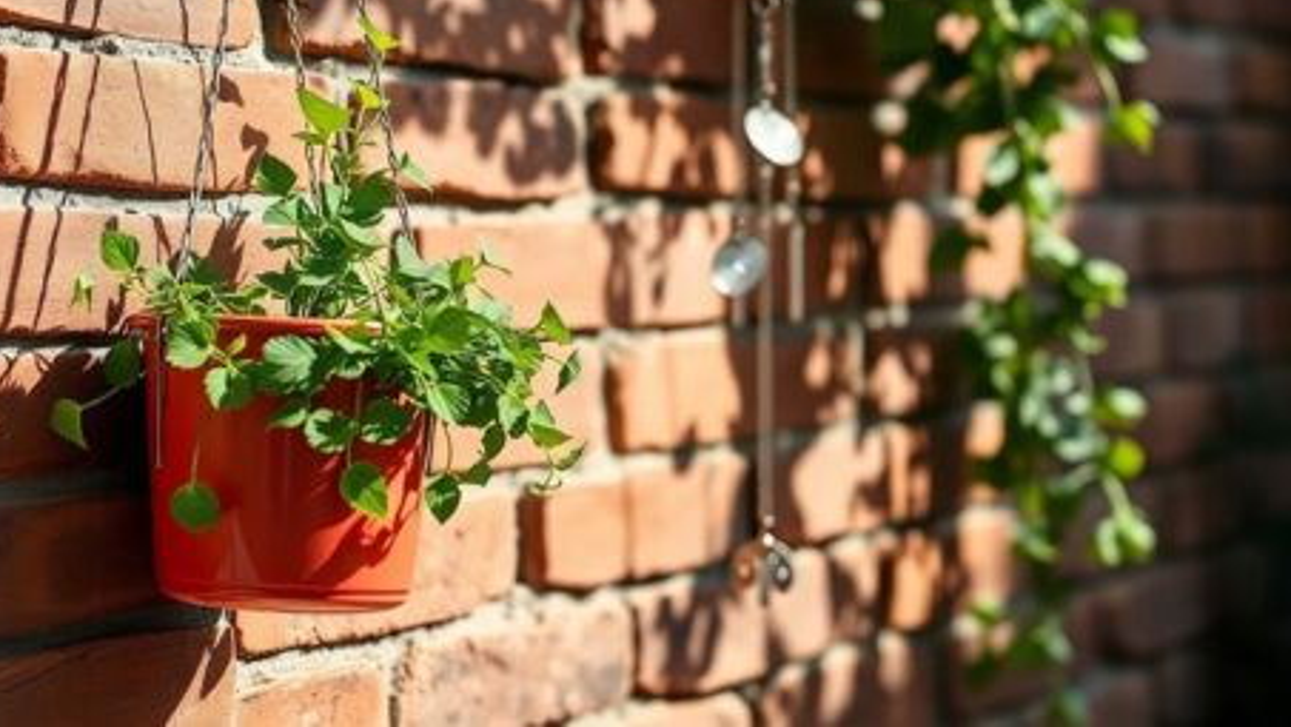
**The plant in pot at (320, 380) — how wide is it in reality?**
0.28 metres

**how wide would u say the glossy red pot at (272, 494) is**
0.15 metres

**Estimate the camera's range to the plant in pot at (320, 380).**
1.87 metres

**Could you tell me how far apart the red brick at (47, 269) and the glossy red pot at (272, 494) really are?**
0.20 metres

